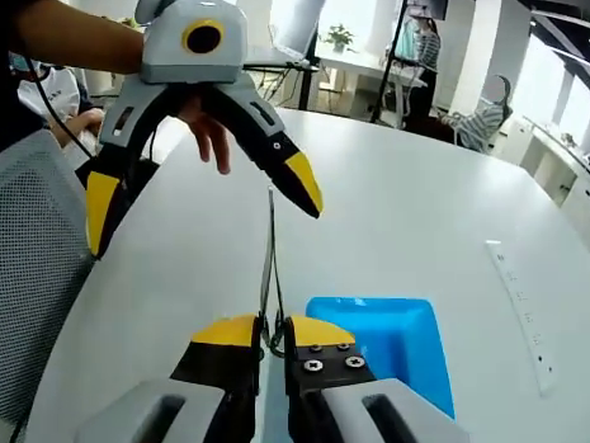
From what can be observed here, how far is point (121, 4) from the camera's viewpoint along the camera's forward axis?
2.252m

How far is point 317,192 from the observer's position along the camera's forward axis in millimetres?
199

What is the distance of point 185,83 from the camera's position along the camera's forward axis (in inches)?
6.51

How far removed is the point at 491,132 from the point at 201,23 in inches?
84.19

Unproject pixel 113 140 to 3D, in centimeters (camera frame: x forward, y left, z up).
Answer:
(13.4, 11.3, 4.9)

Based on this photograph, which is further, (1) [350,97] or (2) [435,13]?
(1) [350,97]

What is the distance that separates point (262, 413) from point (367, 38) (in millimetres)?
4235

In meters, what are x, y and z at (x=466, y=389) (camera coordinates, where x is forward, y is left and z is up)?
(0.205, -0.188, -0.187)

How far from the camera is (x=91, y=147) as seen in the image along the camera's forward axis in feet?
2.176

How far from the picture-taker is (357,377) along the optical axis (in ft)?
0.226

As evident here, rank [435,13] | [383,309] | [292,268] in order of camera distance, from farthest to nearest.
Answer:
[435,13] > [292,268] > [383,309]

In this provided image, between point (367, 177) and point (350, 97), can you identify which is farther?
point (350, 97)

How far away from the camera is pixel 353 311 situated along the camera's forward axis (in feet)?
0.748

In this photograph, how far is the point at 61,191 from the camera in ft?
0.708

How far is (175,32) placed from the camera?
12.3 cm

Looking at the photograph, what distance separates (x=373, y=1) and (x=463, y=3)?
1.571 m

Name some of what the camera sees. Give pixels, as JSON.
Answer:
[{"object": "tweezers", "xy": [270, 248]}]

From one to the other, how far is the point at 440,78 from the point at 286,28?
3829 mm
